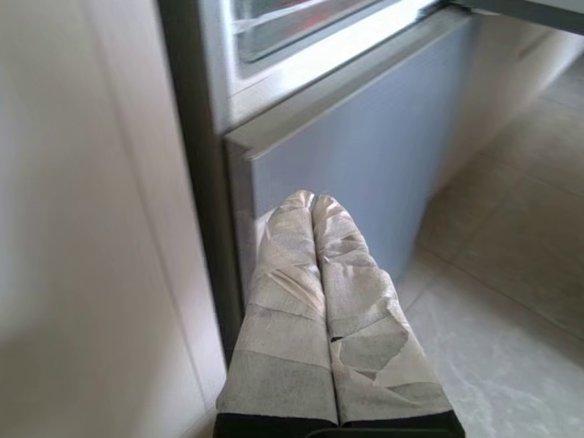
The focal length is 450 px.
What is the distance between the camera and point (53, 81)? Report lengths in cm. A rough figure will do. Digits only. 39
Is point (482, 140) or is point (434, 42) the farther one from the camera? point (482, 140)
How much further from the camera does point (485, 45) appear to be than point (152, 138)? Report lengths in cm. A rough figure will do. Digits only. 70
What's the depth to point (60, 142)? Report lengths in cm. A rough figure will do. Digits only. 42
Distance of point (107, 96) from the lens? Report lengths in cm. A rough figure will do. Digits only. 43
